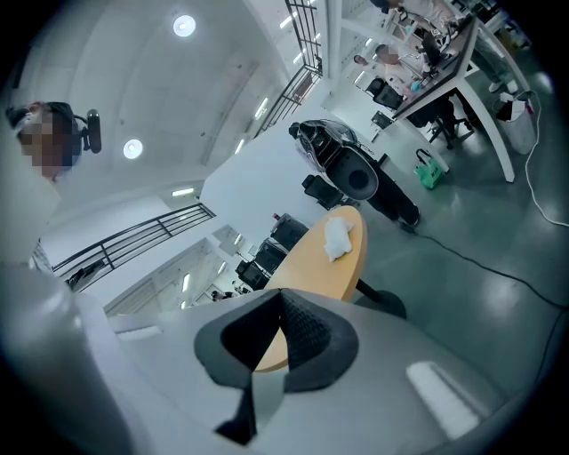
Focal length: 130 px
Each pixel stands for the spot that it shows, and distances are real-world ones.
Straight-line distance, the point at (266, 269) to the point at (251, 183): one hundred ninety-five centimetres.
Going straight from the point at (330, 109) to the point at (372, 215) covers three hundred seventy-three centimetres.
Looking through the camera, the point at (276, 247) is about two hundred seventy-four centimetres away.
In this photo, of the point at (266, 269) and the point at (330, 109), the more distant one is the point at (330, 109).
